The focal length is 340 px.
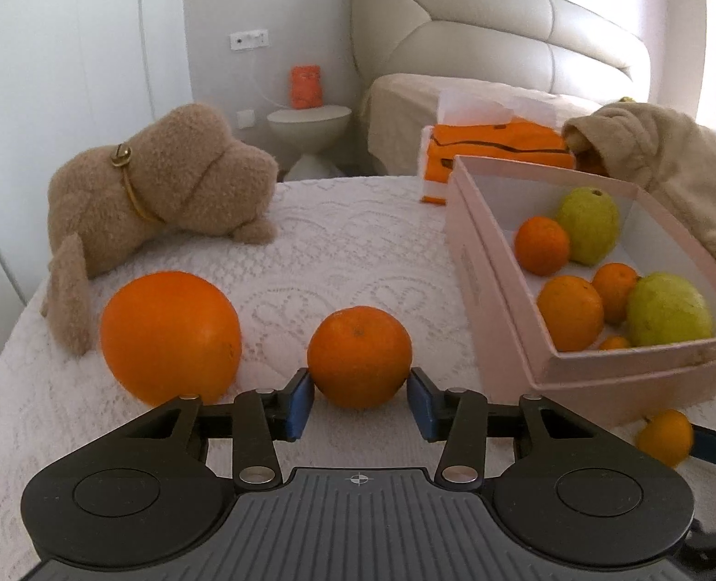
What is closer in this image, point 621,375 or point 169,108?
point 621,375

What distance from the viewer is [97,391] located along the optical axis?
161 mm

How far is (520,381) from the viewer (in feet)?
0.404

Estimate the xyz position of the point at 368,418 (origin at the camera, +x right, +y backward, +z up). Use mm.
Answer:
(5, -159, -62)

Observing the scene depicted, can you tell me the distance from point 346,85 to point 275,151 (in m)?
0.451

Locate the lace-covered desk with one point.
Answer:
(366, 246)

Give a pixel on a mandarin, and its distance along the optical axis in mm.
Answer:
(360, 357), 128 mm

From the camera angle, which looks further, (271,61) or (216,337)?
(271,61)

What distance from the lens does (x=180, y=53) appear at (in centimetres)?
104.2

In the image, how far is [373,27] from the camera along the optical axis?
1048 mm

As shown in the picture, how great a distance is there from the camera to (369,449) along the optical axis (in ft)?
0.481

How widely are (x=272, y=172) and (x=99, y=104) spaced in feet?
2.457

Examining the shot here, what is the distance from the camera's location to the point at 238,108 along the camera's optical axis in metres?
1.343

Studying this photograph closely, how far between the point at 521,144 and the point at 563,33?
1.599 m

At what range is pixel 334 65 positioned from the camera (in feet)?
4.162

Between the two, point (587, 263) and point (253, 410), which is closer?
point (253, 410)

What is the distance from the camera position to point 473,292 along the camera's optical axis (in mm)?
197

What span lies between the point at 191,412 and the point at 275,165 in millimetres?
218

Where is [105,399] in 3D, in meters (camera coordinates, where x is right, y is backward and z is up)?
(-0.150, -0.157, -0.065)
